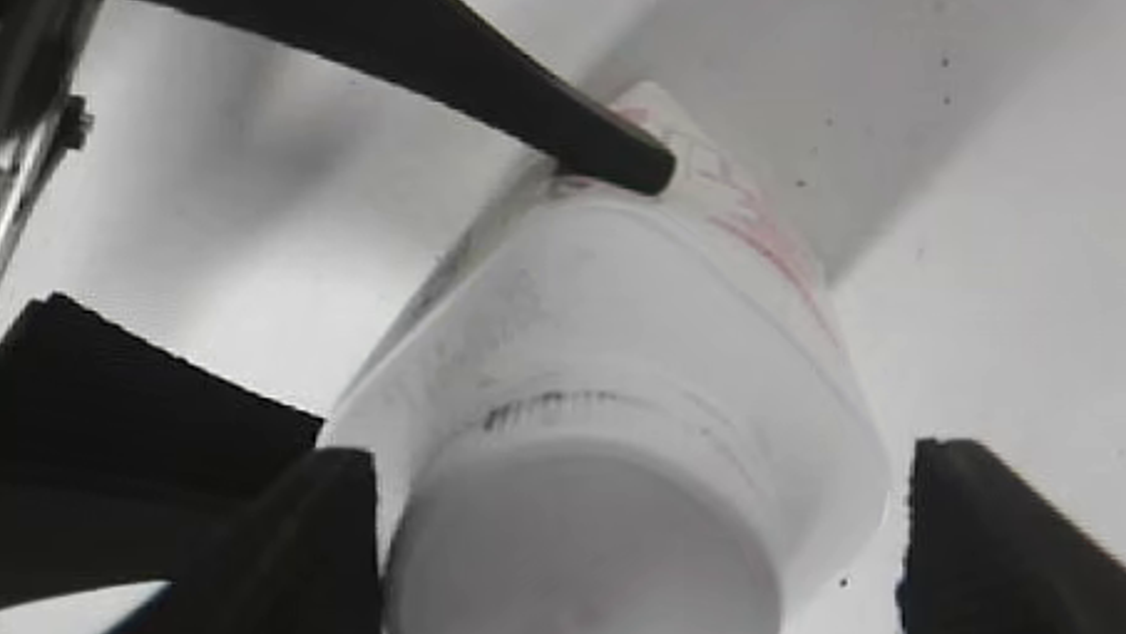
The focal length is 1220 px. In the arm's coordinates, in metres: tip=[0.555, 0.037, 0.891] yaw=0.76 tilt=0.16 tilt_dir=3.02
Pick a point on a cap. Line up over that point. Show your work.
Cap: at (582, 612)
Spot straight below the gripper: (648, 539)
Offset right in the image ≈ -0.005 m
Offset up in the image ≈ -0.001 m
Image right, in the arm's axes = (cos(yaw), sin(yaw)) = (cos(0.76), sin(0.76)) = (0.725, 0.689)
Image up, in the arm's axes = (-sin(yaw), cos(yaw)) = (-0.689, 0.725)
Move = offset right × image right + offset up × image up = -0.005 × (0.725, 0.689) + (-0.001) × (-0.689, 0.725) = (-0.003, -0.004) m
Goal = tip + move = (0.555, 0.037) + (-0.003, -0.004) = (0.552, 0.033) m
Length of the move = √((-0.003)² + (-0.004)²) = 0.005 m
Lined up already (within 0.02 m)? 0.005 < 0.02, so yes
